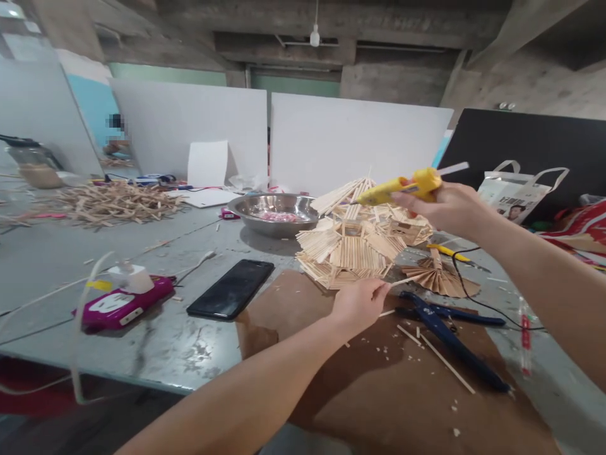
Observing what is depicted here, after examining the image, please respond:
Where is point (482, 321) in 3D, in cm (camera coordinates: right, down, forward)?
(32.2, 22.6, 31.5)

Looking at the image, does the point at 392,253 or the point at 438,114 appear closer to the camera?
the point at 392,253

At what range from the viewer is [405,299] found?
360 mm

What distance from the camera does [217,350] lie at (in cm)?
29.2

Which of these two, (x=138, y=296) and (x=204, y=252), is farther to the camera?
(x=204, y=252)

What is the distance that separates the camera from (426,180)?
0.18m

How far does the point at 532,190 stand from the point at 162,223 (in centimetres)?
129.7

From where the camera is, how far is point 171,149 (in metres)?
1.18

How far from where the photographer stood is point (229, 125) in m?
1.03

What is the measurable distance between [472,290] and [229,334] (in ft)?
1.59

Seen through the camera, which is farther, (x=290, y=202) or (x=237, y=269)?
(x=290, y=202)

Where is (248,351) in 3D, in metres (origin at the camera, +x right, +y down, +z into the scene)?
(-0.067, 0.210, 0.274)

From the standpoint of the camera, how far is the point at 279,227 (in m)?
0.59

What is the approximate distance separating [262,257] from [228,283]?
0.385 ft

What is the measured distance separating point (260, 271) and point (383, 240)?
0.27 m

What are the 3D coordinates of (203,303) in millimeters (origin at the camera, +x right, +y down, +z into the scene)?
(-160, 166, 366)

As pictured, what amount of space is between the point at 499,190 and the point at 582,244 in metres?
0.36

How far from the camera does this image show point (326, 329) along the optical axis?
0.786 feet

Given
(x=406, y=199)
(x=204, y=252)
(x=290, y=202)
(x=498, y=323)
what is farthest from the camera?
(x=290, y=202)

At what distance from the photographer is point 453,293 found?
0.38 meters

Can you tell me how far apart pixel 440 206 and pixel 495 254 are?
75mm

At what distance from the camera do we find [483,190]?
76.8 centimetres

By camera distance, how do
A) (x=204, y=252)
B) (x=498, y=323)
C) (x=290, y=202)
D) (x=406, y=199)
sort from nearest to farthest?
(x=406, y=199) → (x=498, y=323) → (x=204, y=252) → (x=290, y=202)
